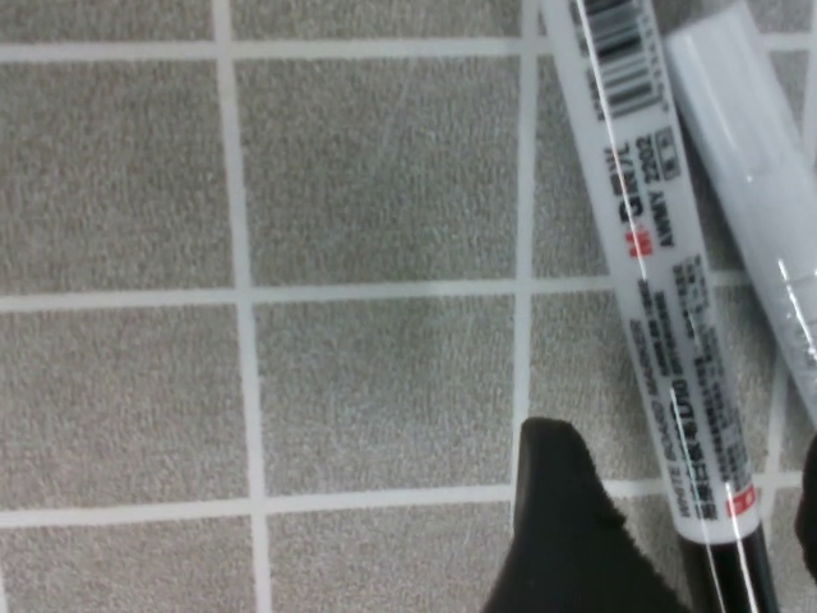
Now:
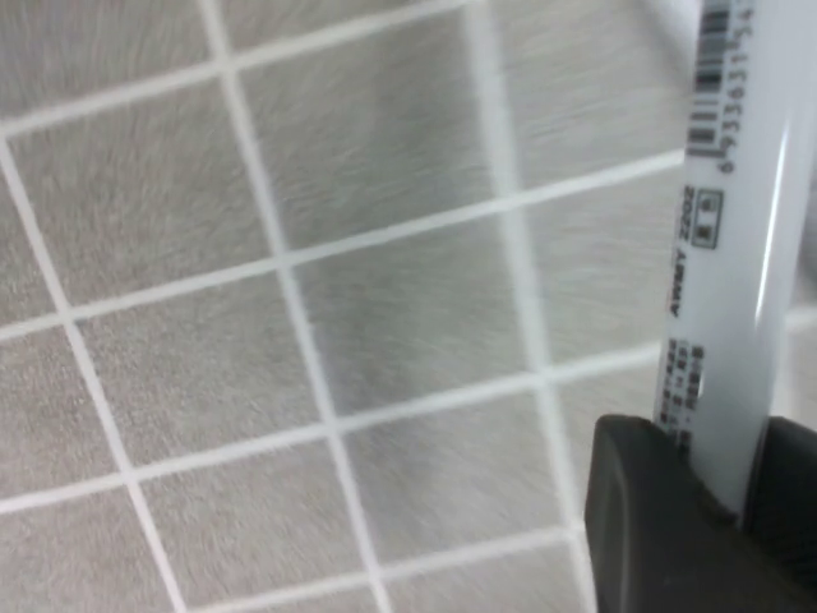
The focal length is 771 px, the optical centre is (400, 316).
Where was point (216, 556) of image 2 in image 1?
out of view
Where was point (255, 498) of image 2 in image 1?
[138, 572]
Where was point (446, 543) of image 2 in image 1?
out of view
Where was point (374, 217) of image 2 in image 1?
[373, 268]
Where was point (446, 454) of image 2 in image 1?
[385, 559]
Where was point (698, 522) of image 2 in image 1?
on the gripper
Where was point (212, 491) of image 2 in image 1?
[85, 553]
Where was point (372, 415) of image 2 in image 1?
[309, 498]
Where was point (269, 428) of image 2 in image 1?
[178, 491]
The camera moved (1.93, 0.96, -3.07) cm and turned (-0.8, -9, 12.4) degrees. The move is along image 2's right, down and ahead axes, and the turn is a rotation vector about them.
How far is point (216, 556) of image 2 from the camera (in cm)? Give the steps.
In image 1: out of view, so can't triangulate
Depth by eye: about 18.5 cm
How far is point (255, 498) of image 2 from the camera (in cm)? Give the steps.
In image 1: (138, 572)
Lens distortion: small
With the camera's turn undone = (138, 572) rotated by (0.8, 9, -12.4) degrees = (324, 587)
Shift in y = 587 - 498 = 89 px
Pixels from centre = 587 - 316 = 271 px
Depth = (focal length * move down - pixels from centre * move ahead) / shift = (771 * 0.96 - 271 * (-3.07)) / 89 = (740.16 - (-831.97)) / 89 = 1572.13 / 89 = 17.7 cm
